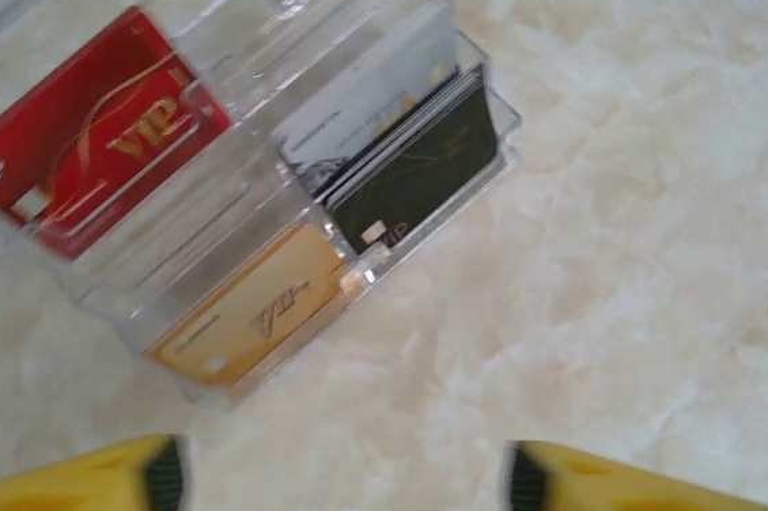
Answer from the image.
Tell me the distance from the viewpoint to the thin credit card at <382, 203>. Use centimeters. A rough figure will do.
~24 cm
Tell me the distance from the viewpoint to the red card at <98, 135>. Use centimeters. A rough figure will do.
~20 cm
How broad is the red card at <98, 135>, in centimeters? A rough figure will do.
~5 cm
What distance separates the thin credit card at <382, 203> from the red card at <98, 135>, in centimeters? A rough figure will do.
~12 cm
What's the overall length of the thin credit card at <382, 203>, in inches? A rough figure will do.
~3 in
